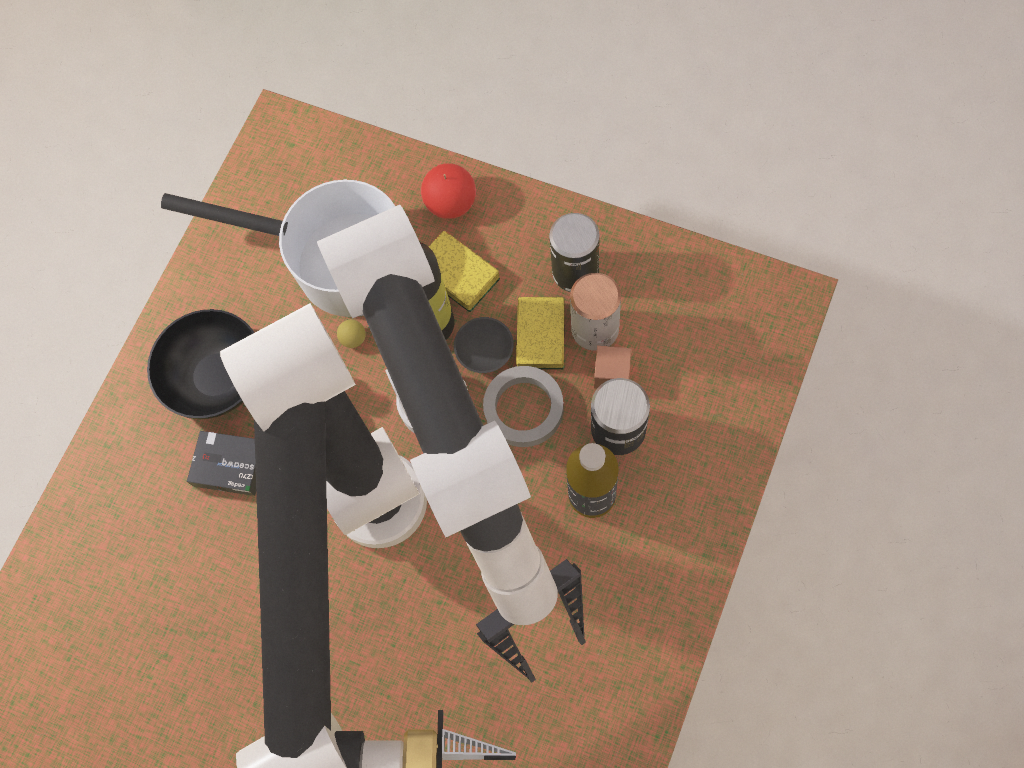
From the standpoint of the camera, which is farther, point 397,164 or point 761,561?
point 761,561

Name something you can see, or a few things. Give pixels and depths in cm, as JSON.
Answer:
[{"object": "can", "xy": [573, 249], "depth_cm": 147.6}]

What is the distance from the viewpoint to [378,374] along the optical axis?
5.144 feet

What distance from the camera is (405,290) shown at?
98.2 cm

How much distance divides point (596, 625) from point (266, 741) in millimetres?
437

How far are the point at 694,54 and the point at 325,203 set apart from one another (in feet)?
4.531

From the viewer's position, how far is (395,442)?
1534 mm

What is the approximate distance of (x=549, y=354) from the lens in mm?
1534

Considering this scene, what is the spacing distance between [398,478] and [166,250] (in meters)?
1.464

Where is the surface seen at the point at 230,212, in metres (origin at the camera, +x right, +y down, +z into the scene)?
(-0.387, -0.236, 1.544)

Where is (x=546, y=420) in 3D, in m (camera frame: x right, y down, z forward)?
(0.046, 0.049, 1.505)

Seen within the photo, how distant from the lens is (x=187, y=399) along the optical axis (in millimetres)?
1563

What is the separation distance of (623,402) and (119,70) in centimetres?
191.8

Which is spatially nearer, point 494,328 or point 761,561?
point 494,328

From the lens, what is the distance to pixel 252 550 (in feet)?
4.915

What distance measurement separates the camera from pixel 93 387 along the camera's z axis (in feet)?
8.184

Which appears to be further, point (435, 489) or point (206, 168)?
point (206, 168)

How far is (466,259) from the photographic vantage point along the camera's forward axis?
1.586m
